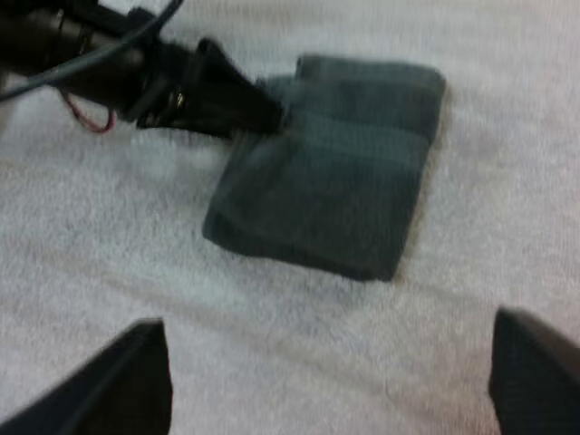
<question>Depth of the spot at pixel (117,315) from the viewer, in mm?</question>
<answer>428 millimetres</answer>
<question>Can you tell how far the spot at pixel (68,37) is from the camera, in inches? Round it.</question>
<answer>12 inches</answer>
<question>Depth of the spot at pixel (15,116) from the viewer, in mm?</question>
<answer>523 millimetres</answer>
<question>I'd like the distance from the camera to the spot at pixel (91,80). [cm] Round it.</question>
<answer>32 centimetres</answer>
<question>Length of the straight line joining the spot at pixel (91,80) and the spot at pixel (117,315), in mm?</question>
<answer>189 millimetres</answer>
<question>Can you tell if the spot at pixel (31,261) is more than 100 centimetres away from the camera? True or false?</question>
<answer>False</answer>
